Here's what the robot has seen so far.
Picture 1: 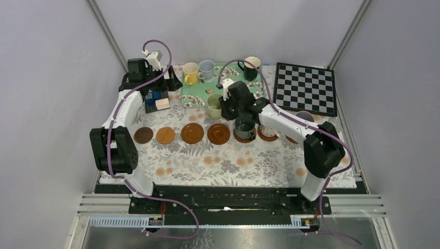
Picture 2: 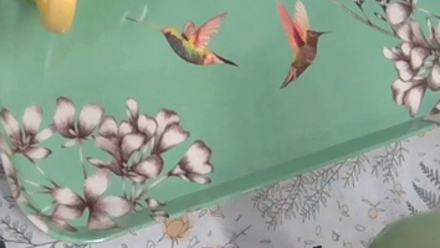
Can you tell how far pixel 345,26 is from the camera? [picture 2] 44.9 cm
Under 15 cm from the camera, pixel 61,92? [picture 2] nope
